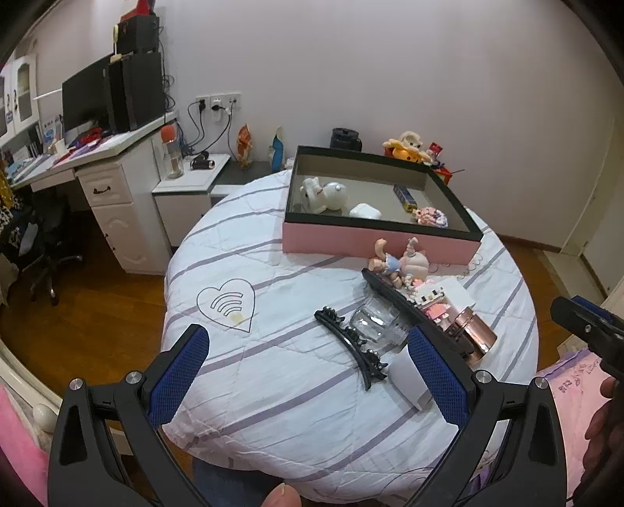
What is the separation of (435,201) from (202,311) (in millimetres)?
435

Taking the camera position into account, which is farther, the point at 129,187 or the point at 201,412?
the point at 129,187

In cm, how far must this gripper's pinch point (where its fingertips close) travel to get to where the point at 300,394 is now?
9.6

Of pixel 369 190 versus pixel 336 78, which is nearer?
pixel 369 190

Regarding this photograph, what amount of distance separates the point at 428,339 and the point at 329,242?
0.683 ft

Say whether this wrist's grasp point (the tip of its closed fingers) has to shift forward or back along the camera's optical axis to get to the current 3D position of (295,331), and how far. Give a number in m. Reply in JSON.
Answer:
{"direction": "forward", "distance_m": 0.093}

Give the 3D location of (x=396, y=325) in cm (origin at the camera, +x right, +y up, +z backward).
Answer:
(8.9, -6.8, -21.8)

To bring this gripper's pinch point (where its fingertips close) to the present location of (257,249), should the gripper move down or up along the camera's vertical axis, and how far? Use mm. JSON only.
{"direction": "up", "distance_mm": 44}

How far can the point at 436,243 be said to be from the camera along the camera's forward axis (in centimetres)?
28.6

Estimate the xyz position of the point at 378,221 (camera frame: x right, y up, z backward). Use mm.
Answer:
(84, 40, -269)

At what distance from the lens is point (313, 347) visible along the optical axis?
0.213 metres

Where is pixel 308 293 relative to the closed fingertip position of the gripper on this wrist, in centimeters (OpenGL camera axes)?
(0.3, -0.5, -12.8)

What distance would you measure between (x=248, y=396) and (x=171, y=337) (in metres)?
0.101

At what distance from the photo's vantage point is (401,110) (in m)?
1.015

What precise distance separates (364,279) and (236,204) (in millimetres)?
228

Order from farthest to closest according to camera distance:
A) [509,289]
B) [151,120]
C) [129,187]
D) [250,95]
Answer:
[250,95] > [151,120] > [129,187] > [509,289]

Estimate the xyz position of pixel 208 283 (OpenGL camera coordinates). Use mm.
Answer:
(-109, -30, -253)

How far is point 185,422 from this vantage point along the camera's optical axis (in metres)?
0.161

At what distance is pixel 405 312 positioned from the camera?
0.217 metres

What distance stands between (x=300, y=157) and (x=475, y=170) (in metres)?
1.395

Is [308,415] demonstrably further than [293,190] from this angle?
No

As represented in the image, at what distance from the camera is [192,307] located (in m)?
0.229

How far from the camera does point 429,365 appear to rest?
8.3 centimetres

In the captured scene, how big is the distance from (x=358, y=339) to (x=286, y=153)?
118.1 centimetres

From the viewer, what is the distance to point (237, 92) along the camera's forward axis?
96.0cm

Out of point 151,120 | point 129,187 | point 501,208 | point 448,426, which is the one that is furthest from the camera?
point 501,208

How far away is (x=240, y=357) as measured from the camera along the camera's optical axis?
20.0 centimetres
